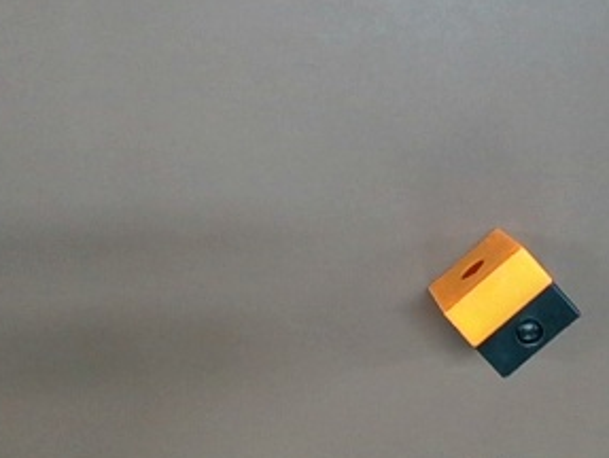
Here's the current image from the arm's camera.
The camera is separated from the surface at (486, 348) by 582 mm.
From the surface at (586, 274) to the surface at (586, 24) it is 193 mm.
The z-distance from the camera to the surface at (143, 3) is 609 mm.
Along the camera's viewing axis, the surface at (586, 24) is 616 mm out.
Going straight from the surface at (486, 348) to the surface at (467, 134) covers 163 mm.
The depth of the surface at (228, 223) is 641 mm.
